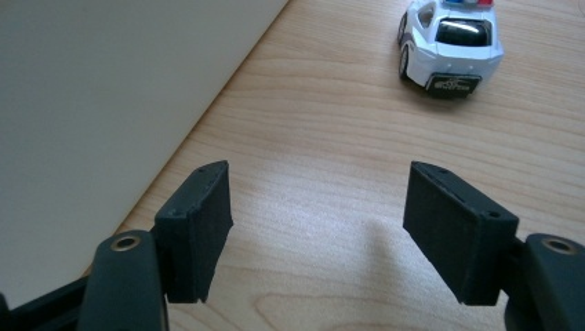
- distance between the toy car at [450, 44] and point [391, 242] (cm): 9.3
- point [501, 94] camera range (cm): 15.5
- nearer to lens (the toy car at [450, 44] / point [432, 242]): point [432, 242]
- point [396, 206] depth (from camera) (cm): 12.9
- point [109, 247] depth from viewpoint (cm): 6.2
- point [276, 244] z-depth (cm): 12.3
